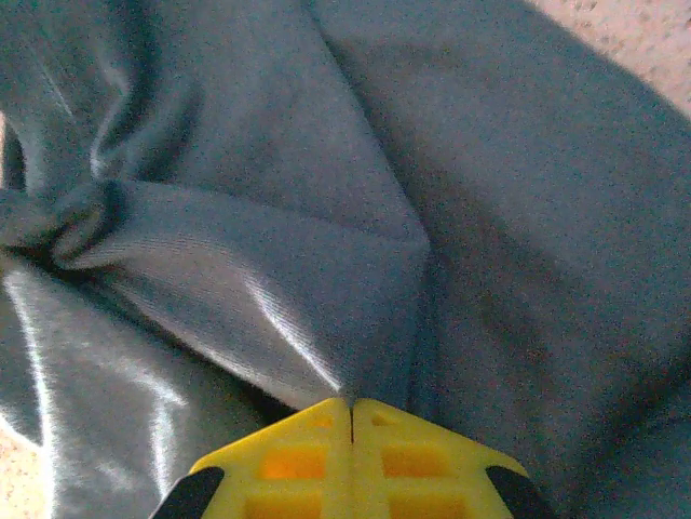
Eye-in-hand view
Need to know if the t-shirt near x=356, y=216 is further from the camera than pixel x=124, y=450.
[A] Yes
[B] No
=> [A]
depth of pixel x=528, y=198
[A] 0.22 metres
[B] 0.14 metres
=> [B]
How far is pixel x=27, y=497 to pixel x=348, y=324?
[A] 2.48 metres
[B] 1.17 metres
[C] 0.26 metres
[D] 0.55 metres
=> [C]
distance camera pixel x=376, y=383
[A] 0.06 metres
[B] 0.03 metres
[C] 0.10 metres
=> [C]
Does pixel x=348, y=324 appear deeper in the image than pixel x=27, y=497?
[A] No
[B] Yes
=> [A]
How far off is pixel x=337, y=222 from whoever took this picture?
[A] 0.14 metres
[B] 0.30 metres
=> [A]
